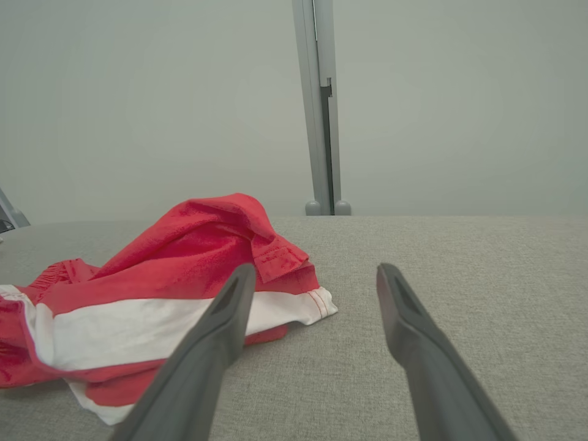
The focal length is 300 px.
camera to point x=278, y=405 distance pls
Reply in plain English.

The picture puts point x=278, y=405 at a depth of 0.180 m.

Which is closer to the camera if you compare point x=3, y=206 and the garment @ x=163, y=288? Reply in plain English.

Looking at point x=3, y=206 and the garment @ x=163, y=288, the camera sits closer to the garment @ x=163, y=288.

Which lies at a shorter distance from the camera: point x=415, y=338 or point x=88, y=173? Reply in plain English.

Comparing how far point x=415, y=338 and point x=88, y=173 are from the camera, the nearer is point x=415, y=338.

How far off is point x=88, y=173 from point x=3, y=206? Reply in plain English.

Point x=3, y=206 and point x=88, y=173 sit about 0.390 m from each other.

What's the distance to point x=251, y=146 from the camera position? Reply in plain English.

The range from the camera to point x=251, y=146 is 0.721 m.

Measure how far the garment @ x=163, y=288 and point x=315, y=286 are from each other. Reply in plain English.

The garment @ x=163, y=288 and point x=315, y=286 are 0.108 m apart.

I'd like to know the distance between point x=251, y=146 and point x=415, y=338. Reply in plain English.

Between point x=251, y=146 and point x=415, y=338, the distance is 0.691 m.

